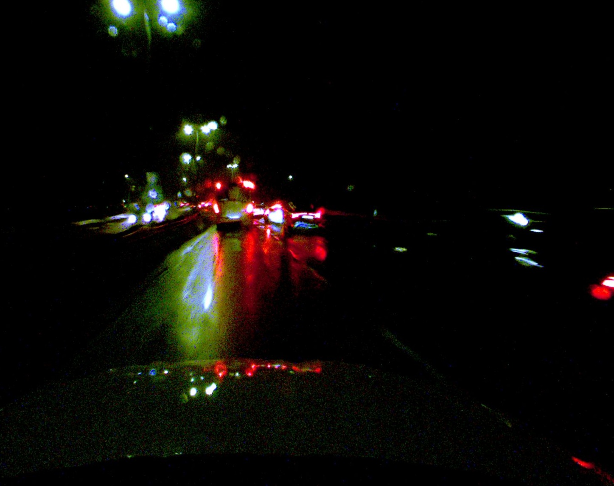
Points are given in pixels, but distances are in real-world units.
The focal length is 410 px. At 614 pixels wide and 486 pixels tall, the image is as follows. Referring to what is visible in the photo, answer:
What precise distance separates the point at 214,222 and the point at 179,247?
12.3 meters

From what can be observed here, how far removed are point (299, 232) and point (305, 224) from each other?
1.45 ft

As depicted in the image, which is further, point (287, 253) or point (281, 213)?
point (281, 213)

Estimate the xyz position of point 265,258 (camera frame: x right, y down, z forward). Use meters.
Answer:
(-1.21, 0.45, 12.02)

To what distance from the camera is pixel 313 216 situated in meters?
21.2

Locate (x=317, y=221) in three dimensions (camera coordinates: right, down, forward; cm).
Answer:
(47, -105, 2131)

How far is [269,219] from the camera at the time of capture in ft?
111

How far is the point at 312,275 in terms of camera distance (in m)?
9.19

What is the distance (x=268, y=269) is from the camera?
1000 centimetres

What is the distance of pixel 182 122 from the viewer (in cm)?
1652

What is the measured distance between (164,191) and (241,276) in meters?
9.70

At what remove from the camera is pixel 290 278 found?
886 cm

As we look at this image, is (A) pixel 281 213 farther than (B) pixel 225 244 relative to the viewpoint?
Yes

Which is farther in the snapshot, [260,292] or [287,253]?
[287,253]

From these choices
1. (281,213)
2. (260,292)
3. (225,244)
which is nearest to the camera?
(260,292)

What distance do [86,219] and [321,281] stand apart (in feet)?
119

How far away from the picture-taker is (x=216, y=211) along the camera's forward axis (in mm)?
26486

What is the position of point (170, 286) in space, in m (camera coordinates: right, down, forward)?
(-2.63, 0.84, 7.73)

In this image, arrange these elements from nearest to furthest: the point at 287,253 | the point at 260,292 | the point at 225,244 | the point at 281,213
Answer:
the point at 260,292 < the point at 287,253 < the point at 225,244 < the point at 281,213

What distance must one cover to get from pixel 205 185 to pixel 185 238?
47.7ft

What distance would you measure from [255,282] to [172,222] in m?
13.0

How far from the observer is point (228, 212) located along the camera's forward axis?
87.3ft

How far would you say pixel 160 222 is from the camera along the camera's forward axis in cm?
1882
